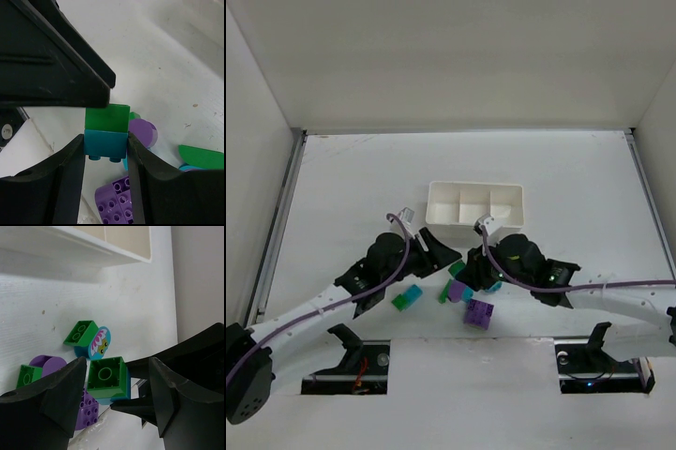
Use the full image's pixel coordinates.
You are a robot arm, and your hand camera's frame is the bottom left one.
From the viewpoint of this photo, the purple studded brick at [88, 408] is 283 mm away.
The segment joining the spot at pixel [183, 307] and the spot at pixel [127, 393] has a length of 634 mm.
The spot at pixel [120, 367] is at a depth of 170 mm.
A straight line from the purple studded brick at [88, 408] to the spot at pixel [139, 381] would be 217 mm long.
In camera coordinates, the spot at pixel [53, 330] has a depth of 266 mm.
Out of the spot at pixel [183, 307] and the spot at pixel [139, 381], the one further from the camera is the spot at pixel [183, 307].
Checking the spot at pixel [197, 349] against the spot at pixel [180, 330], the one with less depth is the spot at pixel [197, 349].
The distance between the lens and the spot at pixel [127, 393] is 171 mm.
